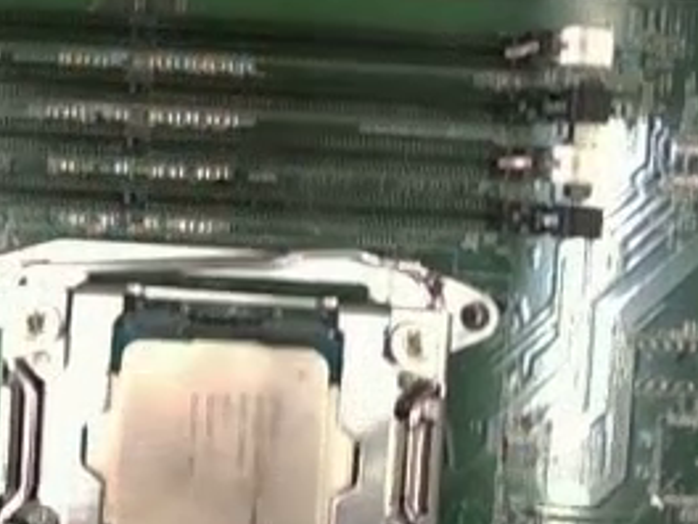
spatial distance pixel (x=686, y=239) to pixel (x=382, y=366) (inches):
2.5
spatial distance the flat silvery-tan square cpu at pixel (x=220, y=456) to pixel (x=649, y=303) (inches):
3.4
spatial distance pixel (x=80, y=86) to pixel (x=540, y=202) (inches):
3.4
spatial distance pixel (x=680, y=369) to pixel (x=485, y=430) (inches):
1.5
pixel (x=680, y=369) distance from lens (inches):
8.4
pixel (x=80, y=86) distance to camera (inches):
7.5
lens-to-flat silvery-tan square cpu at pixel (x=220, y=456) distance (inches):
7.6
